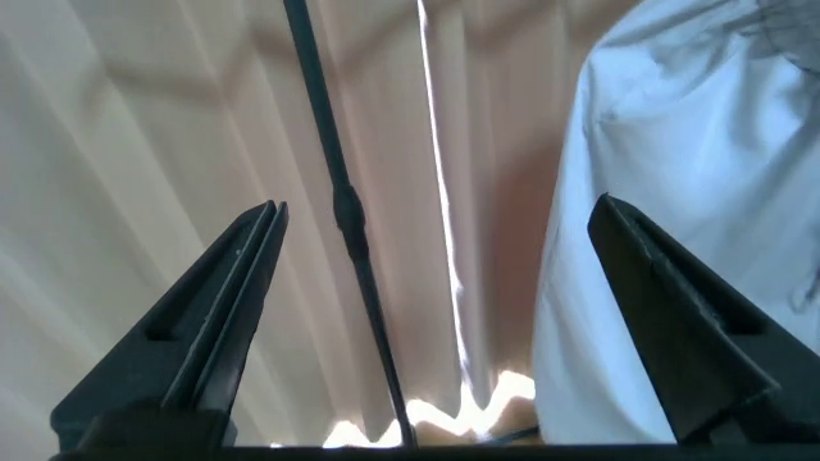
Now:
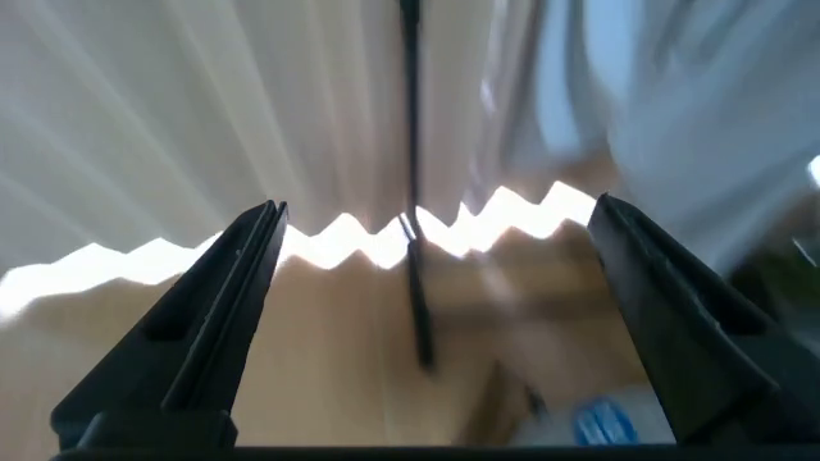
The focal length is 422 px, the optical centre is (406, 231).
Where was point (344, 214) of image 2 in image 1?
[341, 422]
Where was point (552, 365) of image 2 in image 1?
out of view
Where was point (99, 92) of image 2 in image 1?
[77, 342]
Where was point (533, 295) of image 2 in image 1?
out of view
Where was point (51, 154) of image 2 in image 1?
[19, 411]
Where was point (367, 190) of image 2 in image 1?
[357, 395]
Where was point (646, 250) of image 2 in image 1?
on the gripper
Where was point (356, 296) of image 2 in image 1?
out of view
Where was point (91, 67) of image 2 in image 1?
[72, 320]
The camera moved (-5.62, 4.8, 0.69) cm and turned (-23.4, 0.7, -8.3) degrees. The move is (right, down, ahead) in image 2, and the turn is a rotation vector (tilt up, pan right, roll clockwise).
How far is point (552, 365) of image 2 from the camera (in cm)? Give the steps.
In image 1: out of view, so can't triangulate
Depth: about 102.3 cm
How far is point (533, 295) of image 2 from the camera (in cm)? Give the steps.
In image 1: out of view, so can't triangulate
Depth: about 111.7 cm
